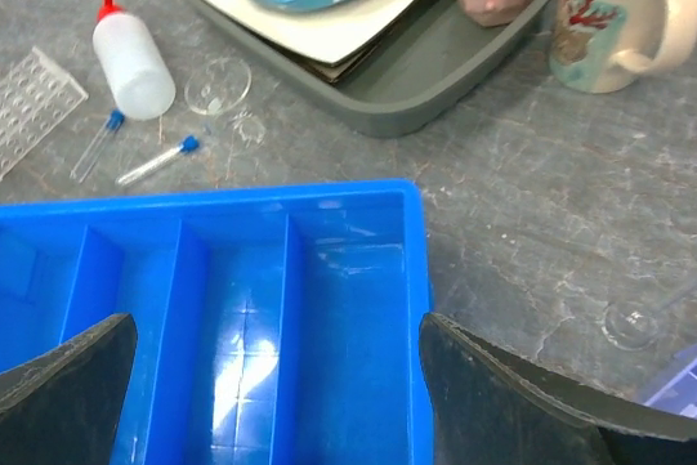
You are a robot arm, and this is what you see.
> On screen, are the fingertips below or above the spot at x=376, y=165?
below
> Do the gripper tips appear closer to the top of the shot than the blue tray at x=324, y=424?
yes
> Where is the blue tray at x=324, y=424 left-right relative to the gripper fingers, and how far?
right: 32 millimeters
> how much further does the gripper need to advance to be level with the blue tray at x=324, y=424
about 61 millimeters
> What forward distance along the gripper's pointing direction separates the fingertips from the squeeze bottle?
about 346 millimeters
